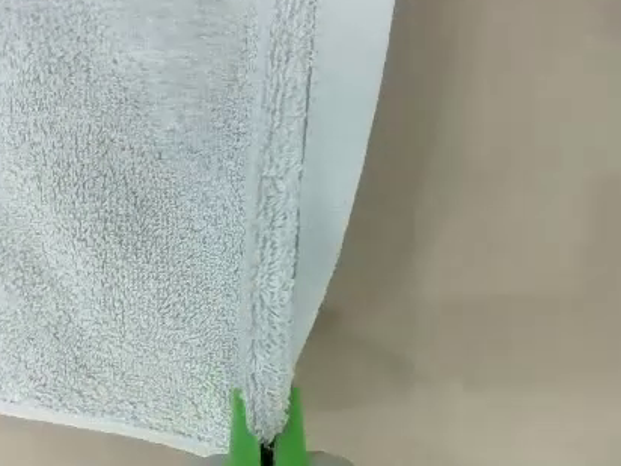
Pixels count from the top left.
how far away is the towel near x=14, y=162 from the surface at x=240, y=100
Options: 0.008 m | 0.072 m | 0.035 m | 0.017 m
0.072 m
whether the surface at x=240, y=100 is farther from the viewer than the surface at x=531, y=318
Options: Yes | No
No
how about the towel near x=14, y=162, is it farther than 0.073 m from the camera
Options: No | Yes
Yes
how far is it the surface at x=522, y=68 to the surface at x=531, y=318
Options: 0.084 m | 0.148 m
0.084 m
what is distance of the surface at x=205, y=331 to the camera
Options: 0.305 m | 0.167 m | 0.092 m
0.167 m
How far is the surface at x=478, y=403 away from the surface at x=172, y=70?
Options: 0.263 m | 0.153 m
0.153 m
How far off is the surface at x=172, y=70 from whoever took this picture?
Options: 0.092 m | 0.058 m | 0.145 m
0.145 m
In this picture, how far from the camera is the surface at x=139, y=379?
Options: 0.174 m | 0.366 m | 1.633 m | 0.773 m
0.174 m
